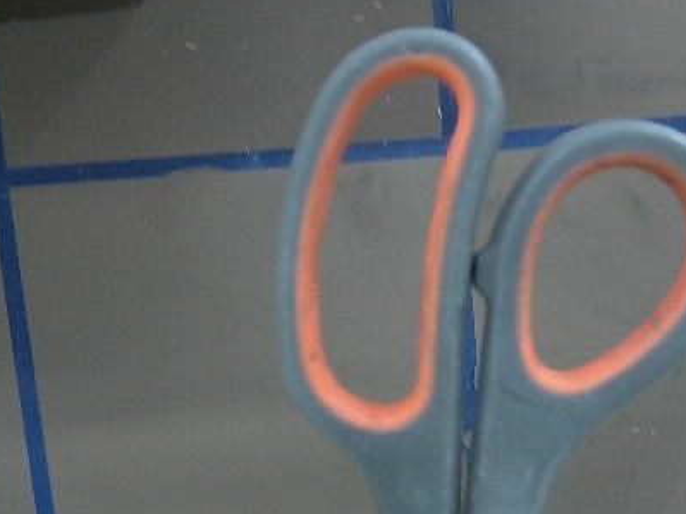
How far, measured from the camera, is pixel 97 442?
0.441 meters

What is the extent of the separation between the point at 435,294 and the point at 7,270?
0.353 metres

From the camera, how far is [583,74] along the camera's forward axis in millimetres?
418

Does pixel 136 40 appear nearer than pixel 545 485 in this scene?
No

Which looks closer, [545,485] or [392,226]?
[545,485]

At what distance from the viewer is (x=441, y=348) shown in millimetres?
142

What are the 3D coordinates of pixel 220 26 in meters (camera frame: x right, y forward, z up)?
(-0.062, 0.425, 0.118)

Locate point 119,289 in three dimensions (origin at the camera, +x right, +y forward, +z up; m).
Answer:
(-0.119, 0.435, -0.018)

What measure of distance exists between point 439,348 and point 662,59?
0.333 metres

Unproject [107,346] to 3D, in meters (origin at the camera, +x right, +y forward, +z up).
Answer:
(-0.127, 0.437, -0.049)

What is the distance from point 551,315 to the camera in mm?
425

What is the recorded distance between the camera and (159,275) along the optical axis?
0.434 meters

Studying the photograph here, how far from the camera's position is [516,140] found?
421 mm

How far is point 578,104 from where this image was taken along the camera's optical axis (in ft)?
1.373

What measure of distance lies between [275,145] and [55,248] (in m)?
0.129

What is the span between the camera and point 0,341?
17.31 inches

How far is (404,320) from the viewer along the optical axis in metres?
0.429

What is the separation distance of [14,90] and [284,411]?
219mm

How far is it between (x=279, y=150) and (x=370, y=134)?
4.9cm

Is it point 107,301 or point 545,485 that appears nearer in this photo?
point 545,485

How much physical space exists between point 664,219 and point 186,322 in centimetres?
26.2
